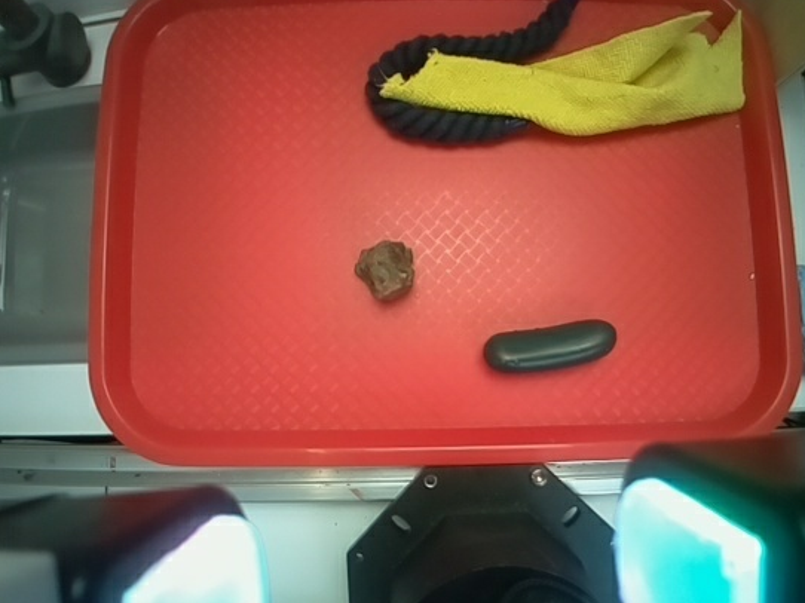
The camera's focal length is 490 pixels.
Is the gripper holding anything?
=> No, the gripper isn't holding anything.
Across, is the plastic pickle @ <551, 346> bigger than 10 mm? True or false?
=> True.
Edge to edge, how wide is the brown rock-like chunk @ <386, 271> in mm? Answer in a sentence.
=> It's about 31 mm across.
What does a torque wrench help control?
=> How tightly a bolt is turned.
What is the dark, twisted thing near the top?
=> It is a thick piece of rope.
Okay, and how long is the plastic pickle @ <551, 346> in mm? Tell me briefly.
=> Best guess, 74 mm.
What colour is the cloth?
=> Bright yellow.
